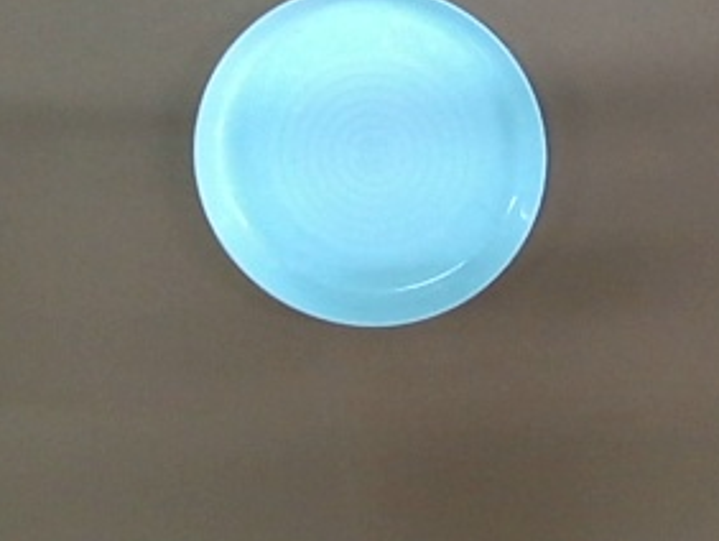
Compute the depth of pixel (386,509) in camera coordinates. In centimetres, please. ~61.3 centimetres.
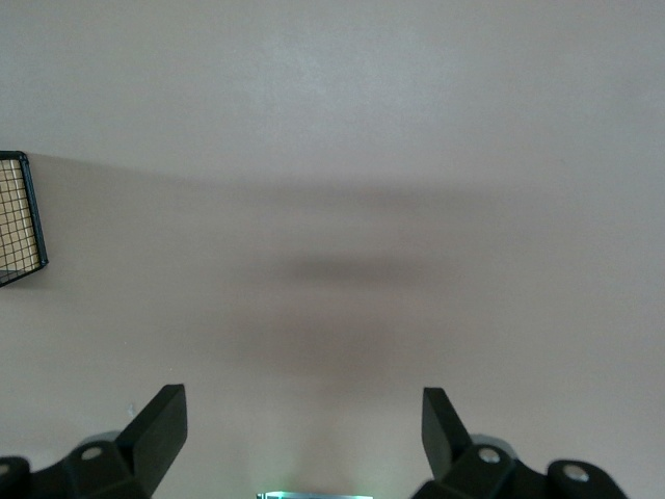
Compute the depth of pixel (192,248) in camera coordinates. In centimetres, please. ~55.5 centimetres.
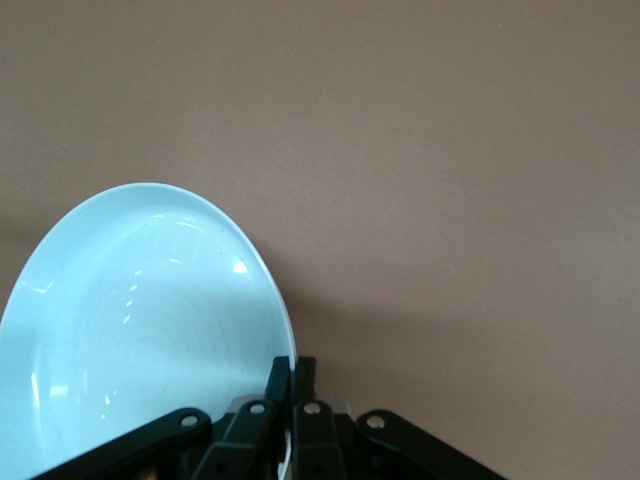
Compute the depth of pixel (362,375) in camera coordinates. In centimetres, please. ~28.6 centimetres.
